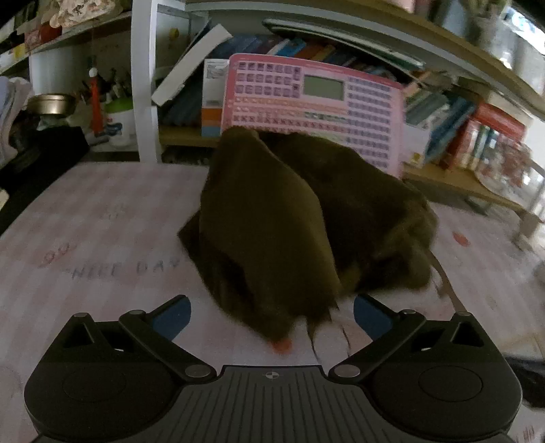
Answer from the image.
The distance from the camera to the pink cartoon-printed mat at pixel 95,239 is 26.0 cm.
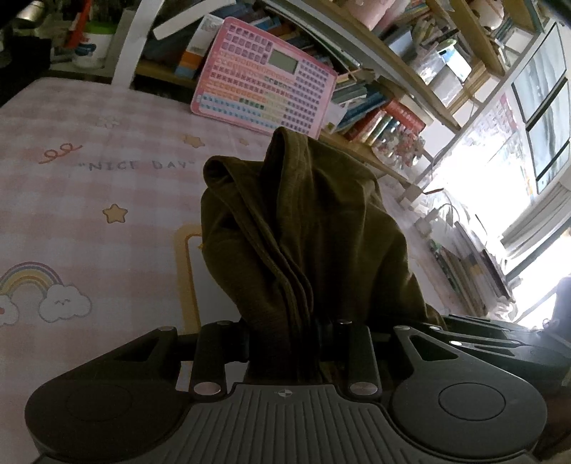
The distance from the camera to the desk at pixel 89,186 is 21.4 cm.
